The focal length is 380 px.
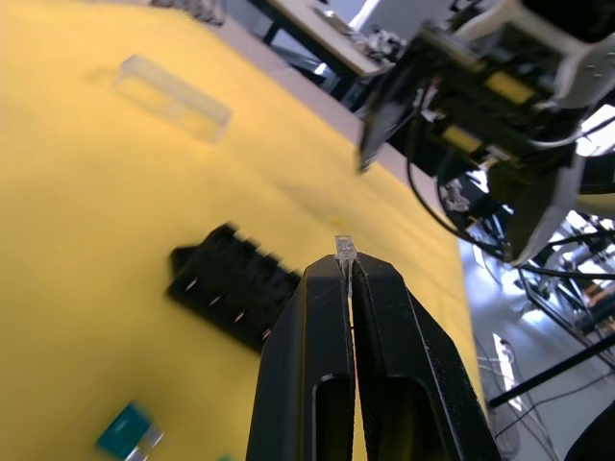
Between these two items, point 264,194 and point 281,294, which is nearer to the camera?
point 281,294

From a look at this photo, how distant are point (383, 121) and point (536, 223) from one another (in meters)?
0.089

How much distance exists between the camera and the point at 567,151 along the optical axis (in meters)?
0.172

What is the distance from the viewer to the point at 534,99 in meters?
0.166

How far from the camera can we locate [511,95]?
168mm

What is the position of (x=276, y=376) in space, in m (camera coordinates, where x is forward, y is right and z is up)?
(0.060, -0.005, -0.023)

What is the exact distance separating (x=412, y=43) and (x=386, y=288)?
5.89 inches

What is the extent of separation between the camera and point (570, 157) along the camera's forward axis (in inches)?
6.78

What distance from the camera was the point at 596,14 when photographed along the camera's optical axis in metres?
0.151

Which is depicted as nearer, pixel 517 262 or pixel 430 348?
pixel 430 348

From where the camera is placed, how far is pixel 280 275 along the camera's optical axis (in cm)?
21.0

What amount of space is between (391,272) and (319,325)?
0.023 m

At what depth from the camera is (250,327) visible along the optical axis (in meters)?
0.194

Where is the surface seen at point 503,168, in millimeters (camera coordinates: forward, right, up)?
(191, 101, 32)

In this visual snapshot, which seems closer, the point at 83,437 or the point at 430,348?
the point at 430,348

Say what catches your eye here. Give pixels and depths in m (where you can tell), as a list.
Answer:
- tiny pale grey fuse (344,248): 0.095 m
- clear cover (170,88)

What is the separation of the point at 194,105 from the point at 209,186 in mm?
76

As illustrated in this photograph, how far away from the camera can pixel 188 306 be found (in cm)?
19.3
